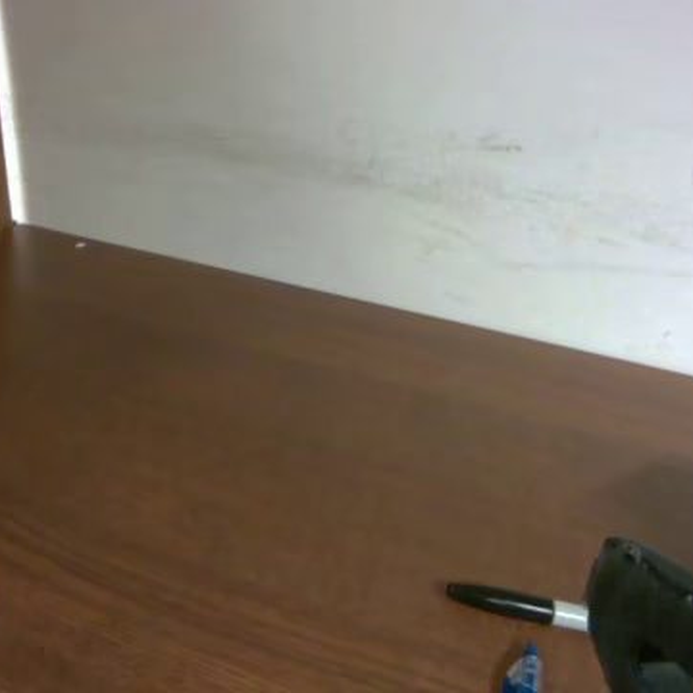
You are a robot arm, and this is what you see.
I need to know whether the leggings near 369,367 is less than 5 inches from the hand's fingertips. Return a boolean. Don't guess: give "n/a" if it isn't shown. n/a
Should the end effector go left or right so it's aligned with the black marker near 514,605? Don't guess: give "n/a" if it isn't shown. Right
